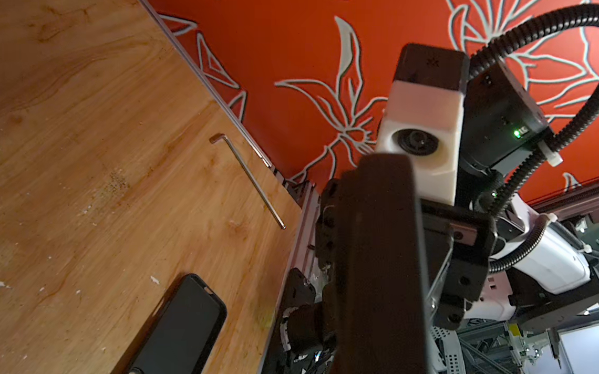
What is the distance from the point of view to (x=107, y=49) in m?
0.476

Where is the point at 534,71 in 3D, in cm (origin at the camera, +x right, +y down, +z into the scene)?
(41.4, -19.0, 55.1)

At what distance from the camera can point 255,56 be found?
0.655 meters

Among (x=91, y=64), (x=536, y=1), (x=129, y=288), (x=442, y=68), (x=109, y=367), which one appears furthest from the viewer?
(x=536, y=1)

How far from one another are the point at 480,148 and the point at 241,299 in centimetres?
39.6

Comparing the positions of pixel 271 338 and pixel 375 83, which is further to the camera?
pixel 375 83

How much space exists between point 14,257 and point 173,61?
327 mm

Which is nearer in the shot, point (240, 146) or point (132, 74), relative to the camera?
point (132, 74)

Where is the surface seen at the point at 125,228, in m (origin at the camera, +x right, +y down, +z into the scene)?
(-0.179, 0.039, 0.420)

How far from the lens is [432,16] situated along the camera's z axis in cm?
54.0

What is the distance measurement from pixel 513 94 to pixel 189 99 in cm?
47.7

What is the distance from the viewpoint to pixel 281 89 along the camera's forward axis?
0.680 m

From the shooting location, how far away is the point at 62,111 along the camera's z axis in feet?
1.337

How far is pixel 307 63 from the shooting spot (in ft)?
2.093

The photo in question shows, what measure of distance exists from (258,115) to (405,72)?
0.608m

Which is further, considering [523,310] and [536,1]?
[536,1]

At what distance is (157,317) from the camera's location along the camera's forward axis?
411 millimetres

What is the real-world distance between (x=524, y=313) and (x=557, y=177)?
38.6 cm

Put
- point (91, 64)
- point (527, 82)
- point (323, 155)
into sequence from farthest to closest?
1. point (323, 155)
2. point (527, 82)
3. point (91, 64)

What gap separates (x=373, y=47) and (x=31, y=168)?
48.0 centimetres

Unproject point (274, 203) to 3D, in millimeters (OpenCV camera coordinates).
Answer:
(-39, 25, 657)

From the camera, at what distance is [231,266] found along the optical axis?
524 mm

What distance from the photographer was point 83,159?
1.338ft
